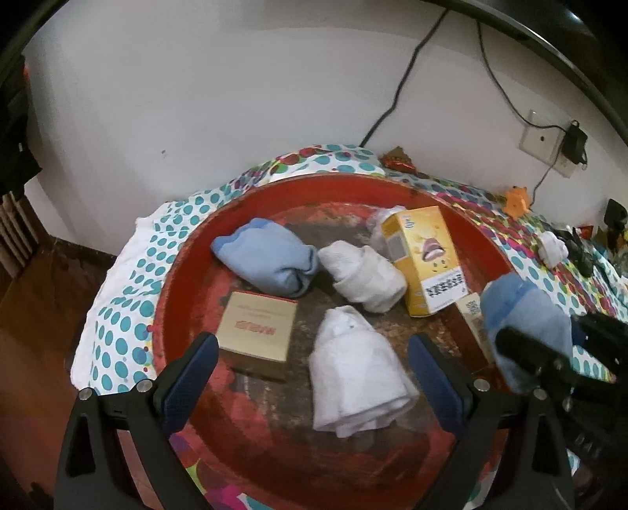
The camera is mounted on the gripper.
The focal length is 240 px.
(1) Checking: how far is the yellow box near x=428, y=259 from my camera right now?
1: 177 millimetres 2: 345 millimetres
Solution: 1
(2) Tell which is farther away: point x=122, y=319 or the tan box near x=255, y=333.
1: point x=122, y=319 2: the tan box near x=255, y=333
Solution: 1
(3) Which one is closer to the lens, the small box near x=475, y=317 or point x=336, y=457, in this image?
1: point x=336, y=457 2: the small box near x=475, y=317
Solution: 1
